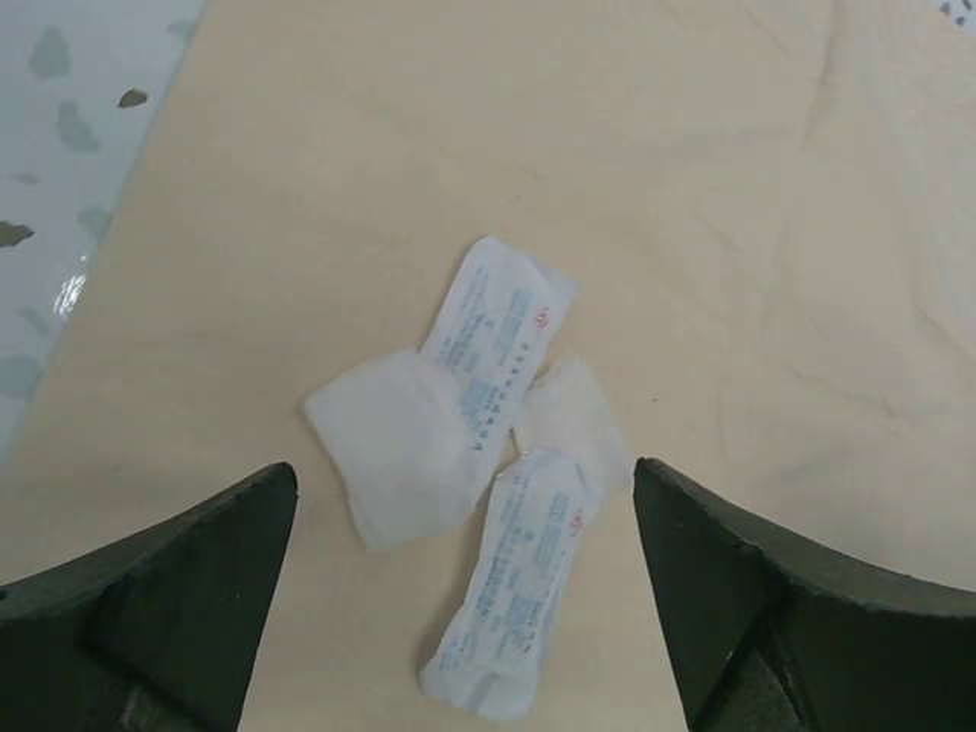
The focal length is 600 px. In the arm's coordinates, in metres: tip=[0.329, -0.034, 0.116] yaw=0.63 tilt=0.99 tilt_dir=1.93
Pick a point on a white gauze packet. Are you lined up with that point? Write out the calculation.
White gauze packet: pixel (412, 426)
Going straight down, the gripper lands at: (384, 454)
Gap right in the picture ≈ 0.010 m
Gap up in the picture ≈ 0.011 m
Picture right, in the arm's axes = (cos(yaw), sin(yaw)) = (cos(0.63), sin(0.63)) = (0.808, 0.589)
Picture up, in the arm's axes = (-sin(yaw), cos(yaw)) = (-0.589, 0.808)
Move = gap right · picture right + gap up · picture up = 0.010 · (0.808, 0.589) + 0.011 · (-0.589, 0.808) = (0.002, 0.015) m
New position = tip + move = (0.329, -0.034) + (0.002, 0.015) = (0.331, -0.019) m
Distance to move = √(0.002² + 0.015²) = 0.015 m
Lined up (within 0.02 m)? 0.015 < 0.02, so yes
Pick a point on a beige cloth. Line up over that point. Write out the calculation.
Beige cloth: pixel (743, 171)
Going straight down, the gripper lands at: (384, 454)
Gap right in the picture ≈ 0.202 m
Gap up in the picture ≈ 0.155 m
Picture right, in the arm's axes = (cos(yaw), sin(yaw)) = (cos(0.63), sin(0.63)) = (0.808, 0.589)
Picture up, in the arm's axes = (-sin(yaw), cos(yaw)) = (-0.589, 0.808)
Move = gap right · picture right + gap up · picture up = 0.202 · (0.808, 0.589) + 0.155 · (-0.589, 0.808) = (0.072, 0.244) m
New position = tip + move = (0.329, -0.034) + (0.072, 0.244) = (0.401, 0.210) m
Distance to move = √(0.072² + 0.244²) = 0.254 m
Lined up before moving (within 0.02 m)? 0.254 ≥ 0.02, so no
